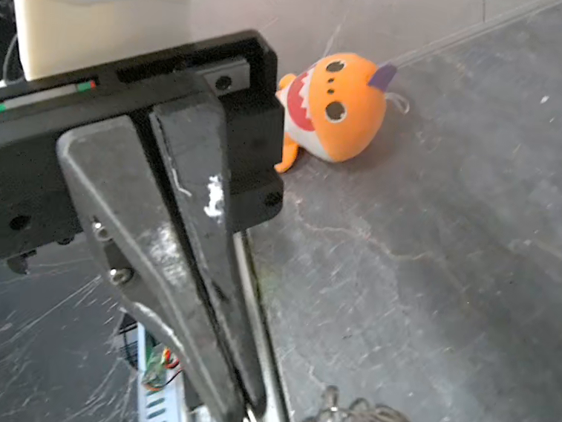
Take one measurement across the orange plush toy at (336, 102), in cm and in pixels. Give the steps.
Actual size ≈ 11.6 cm
Opposite edges: (335, 161), (337, 53)
Size in pixels = √((337 - 335)² + (161 - 53)²) = 108 px
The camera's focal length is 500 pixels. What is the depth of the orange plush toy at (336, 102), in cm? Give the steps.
Depth = focal length · actual size / size in pixels = 500 · 11.6 / 108 = 53.7 cm
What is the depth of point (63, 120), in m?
0.137
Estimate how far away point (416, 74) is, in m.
0.678
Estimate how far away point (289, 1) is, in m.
0.695
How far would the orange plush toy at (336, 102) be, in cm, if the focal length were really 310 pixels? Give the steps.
Depth = focal length · actual size / size in pixels = 310 · 11.6 / 108 = 33.3 cm
